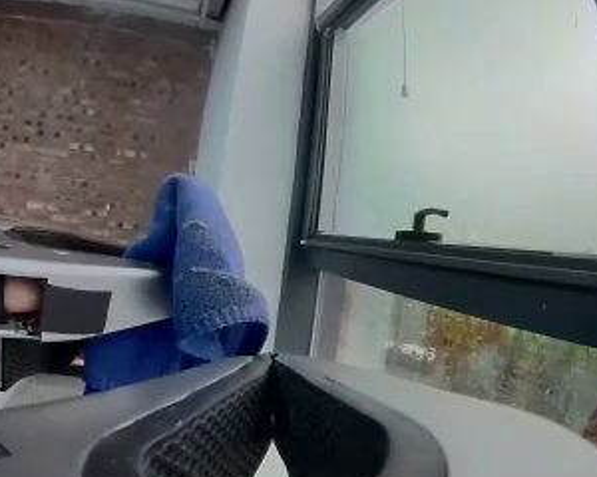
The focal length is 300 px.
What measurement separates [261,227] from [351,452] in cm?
88.3

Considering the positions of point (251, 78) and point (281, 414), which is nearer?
point (281, 414)

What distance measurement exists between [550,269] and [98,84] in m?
2.276

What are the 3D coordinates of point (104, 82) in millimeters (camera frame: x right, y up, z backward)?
(-1252, 997, -1571)

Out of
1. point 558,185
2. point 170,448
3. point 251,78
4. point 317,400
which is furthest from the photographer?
point 251,78

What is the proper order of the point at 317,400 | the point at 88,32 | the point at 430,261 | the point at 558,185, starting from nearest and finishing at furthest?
the point at 317,400, the point at 558,185, the point at 430,261, the point at 88,32

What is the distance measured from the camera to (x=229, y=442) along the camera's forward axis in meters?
0.081

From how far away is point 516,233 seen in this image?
16.41 inches

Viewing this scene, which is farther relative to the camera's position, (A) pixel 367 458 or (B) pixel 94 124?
(B) pixel 94 124

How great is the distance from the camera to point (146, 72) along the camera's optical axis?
1647 millimetres

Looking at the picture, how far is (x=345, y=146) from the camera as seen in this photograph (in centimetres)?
89.0

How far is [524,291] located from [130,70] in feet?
7.235

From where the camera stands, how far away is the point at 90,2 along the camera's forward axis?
1.393 m

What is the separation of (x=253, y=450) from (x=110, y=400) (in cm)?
5.2

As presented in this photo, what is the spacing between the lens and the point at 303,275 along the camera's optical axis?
999 mm

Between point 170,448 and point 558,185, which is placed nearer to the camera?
point 170,448

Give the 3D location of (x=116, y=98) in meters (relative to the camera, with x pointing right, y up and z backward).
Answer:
(-1.171, 0.892, -1.618)

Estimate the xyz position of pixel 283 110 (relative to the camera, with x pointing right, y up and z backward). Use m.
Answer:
(-0.045, 0.411, -0.911)

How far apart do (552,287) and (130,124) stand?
6.908 ft

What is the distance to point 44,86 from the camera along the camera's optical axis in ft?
4.689

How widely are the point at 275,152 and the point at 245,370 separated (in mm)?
887

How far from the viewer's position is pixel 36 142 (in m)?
1.478

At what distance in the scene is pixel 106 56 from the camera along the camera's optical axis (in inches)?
60.53
